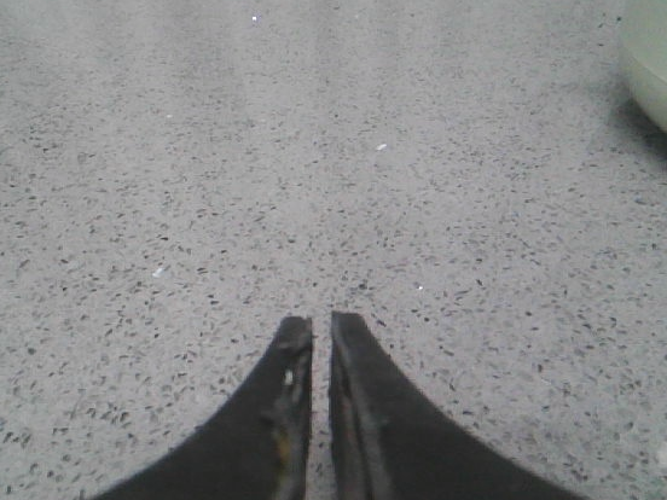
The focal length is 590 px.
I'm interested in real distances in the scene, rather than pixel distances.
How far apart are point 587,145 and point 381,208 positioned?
0.361 ft

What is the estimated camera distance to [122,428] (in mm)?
157

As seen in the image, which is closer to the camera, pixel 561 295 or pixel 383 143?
pixel 561 295

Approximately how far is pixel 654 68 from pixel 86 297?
0.23 metres

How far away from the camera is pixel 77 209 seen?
0.766 feet

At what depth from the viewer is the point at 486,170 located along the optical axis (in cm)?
25.8

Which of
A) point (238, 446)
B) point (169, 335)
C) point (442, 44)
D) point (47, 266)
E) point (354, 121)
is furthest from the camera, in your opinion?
point (442, 44)

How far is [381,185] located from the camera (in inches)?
9.79

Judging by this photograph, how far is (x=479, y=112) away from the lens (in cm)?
30.3

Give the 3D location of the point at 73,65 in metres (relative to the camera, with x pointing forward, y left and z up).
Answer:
(0.354, 0.157, 0.111)

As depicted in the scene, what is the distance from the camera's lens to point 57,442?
0.504ft

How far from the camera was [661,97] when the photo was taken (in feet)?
0.79

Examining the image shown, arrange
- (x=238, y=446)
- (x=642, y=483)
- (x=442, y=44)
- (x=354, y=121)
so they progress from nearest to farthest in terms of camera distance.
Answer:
(x=238, y=446) < (x=642, y=483) < (x=354, y=121) < (x=442, y=44)

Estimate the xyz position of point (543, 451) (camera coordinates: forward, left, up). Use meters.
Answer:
(0.154, -0.052, -0.050)

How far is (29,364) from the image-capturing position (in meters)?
0.17

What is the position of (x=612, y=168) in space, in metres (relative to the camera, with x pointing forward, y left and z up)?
(0.259, -0.120, 0.035)

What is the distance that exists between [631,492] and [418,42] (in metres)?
0.31

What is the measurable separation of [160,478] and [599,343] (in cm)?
15.3

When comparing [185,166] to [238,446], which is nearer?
[238,446]

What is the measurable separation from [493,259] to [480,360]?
0.157ft

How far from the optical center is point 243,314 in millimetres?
189

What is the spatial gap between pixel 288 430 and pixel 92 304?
0.14 metres

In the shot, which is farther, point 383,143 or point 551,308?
point 383,143
